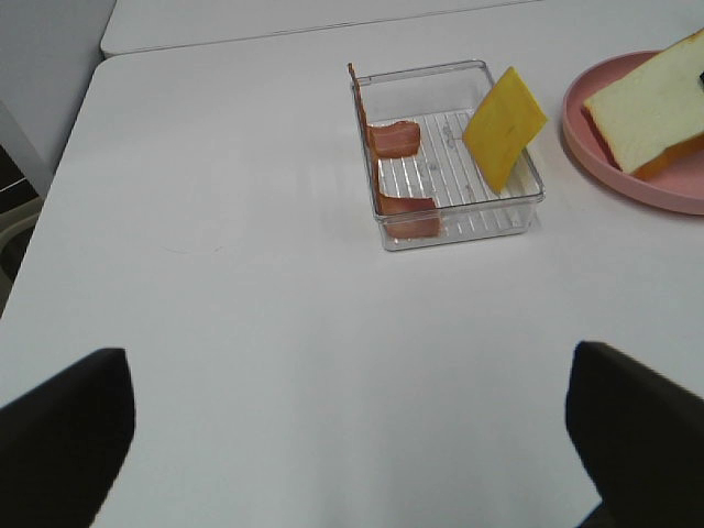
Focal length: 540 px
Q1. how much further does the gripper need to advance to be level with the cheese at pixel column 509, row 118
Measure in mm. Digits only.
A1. 370

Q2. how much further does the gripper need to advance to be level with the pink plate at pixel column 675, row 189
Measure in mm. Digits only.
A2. 343

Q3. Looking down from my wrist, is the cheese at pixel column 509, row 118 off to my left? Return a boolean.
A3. False

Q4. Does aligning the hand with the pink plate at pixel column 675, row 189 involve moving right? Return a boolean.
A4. True

